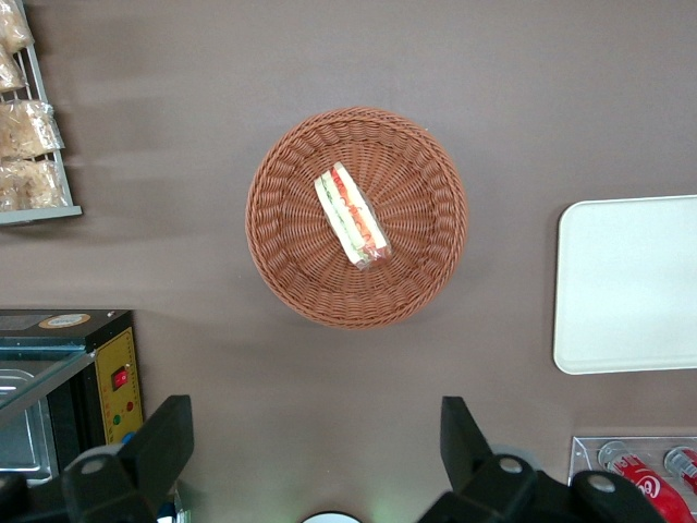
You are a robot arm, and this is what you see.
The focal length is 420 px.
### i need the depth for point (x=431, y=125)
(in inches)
It's 23.1 in away.

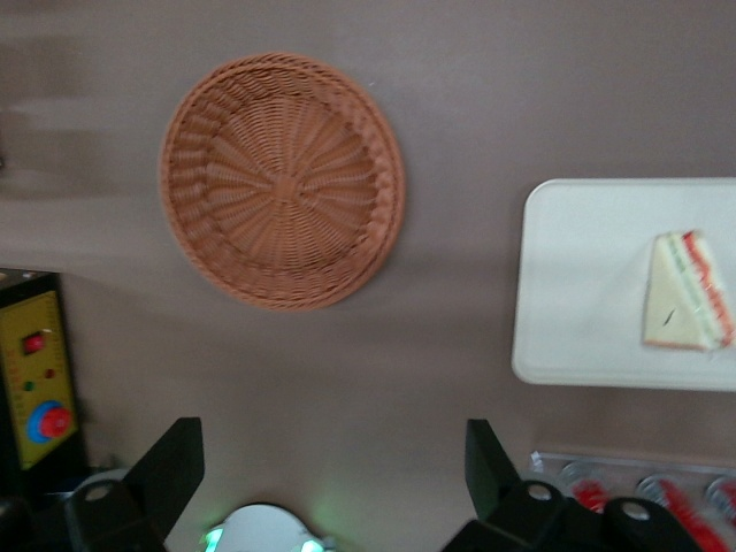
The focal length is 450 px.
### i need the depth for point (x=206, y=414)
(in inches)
It's 26.7 in away.

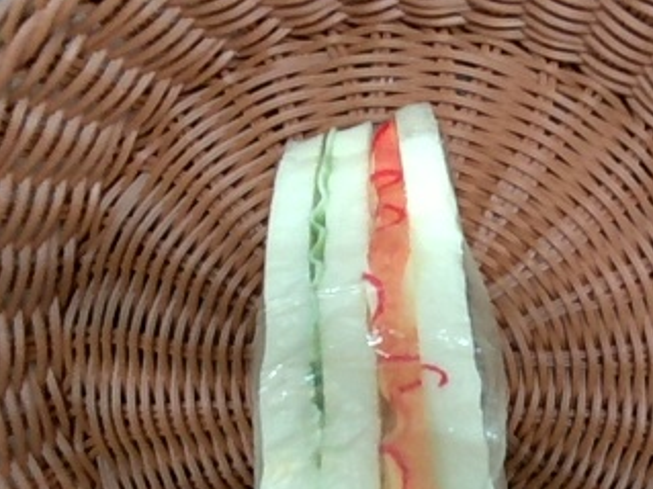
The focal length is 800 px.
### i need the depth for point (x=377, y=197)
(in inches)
It's 8.0 in away.

